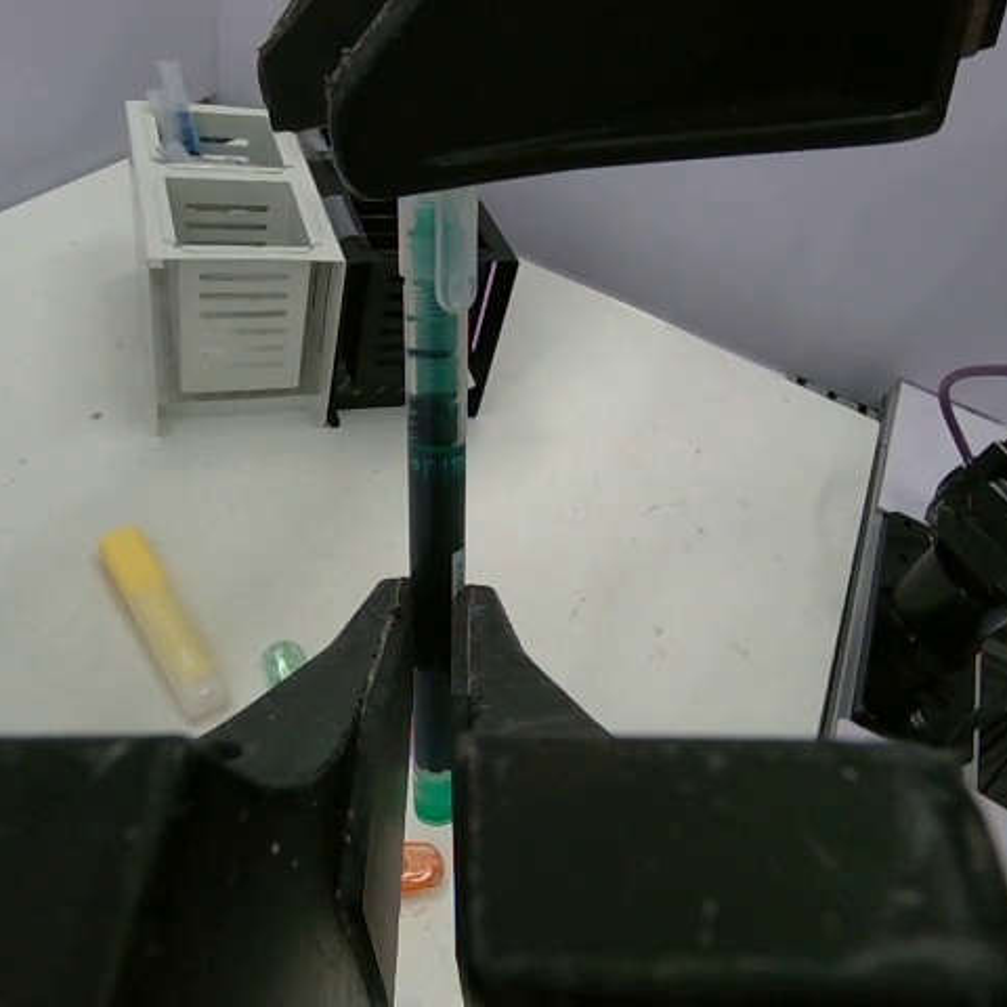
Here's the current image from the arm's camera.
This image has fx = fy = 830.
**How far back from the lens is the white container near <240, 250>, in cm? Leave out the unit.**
45.1

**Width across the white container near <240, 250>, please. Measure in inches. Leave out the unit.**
4.1

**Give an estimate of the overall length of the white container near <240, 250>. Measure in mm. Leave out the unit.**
208

